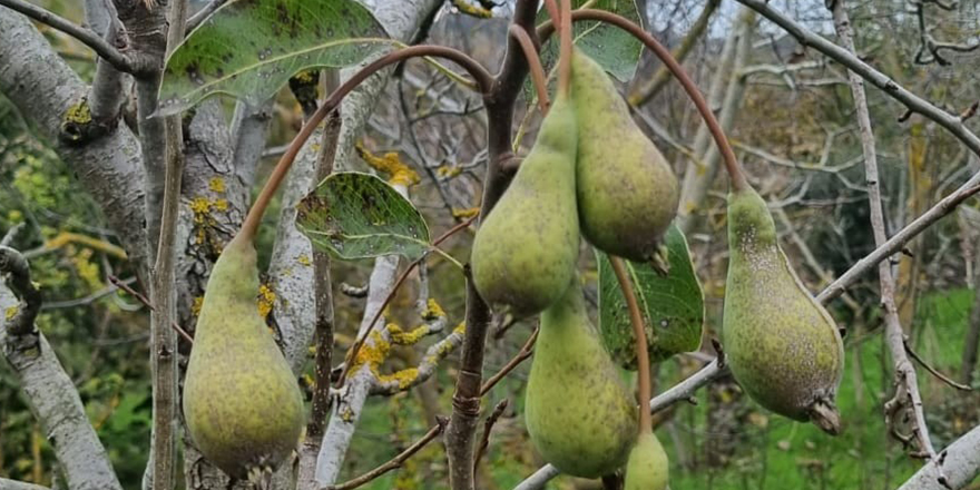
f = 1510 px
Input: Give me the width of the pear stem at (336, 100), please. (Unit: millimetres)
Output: The real width of the pear stem at (336, 100) is roughly 5 millimetres.
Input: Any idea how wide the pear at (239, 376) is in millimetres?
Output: The physical width of the pear at (239, 376) comes out to 39 millimetres.
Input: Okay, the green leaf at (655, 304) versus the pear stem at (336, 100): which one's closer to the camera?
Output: Of the green leaf at (655, 304) and the pear stem at (336, 100), nearest the camera position is the pear stem.
